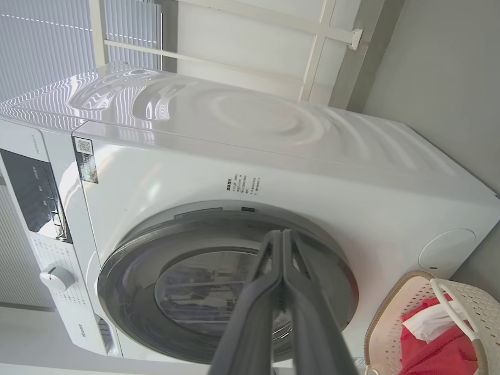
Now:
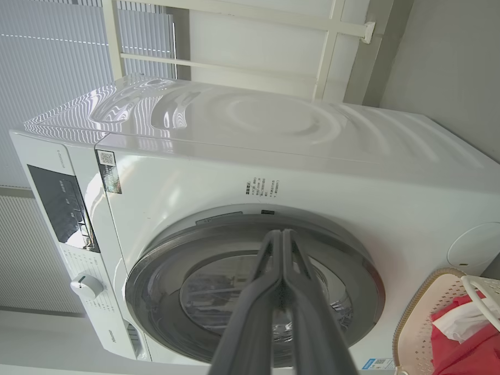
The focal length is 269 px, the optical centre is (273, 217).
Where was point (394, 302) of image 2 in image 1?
[367, 302]
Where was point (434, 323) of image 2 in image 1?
[404, 324]
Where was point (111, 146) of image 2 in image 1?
[89, 133]
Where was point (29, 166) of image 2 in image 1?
[1, 150]
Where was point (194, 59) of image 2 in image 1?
[181, 52]
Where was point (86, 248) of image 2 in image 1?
[59, 238]
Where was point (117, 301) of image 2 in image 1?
[88, 294]
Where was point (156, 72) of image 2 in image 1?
[141, 62]
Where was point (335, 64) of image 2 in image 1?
[322, 68]
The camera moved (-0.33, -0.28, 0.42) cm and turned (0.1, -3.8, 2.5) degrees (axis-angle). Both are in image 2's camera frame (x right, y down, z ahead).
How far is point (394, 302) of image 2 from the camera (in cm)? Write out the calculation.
Same point in image 1: (367, 302)
Lens distortion: small
Without the rotation = (367, 302) rotated by (-0.1, 3.8, -2.5) degrees = (391, 300)
Shift in x = 391 − 394 = -3 px, too small to triangulate
Depth by eye ≈ 57.3 cm
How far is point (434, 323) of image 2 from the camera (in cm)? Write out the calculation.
Same point in image 1: (404, 324)
Lens distortion: small
Without the rotation = (404, 324) rotated by (-0.1, 3.8, -2.5) degrees = (432, 322)
Shift in x = 432 − 434 = -2 px, too small to triangulate
Depth by eye ≈ 54.5 cm
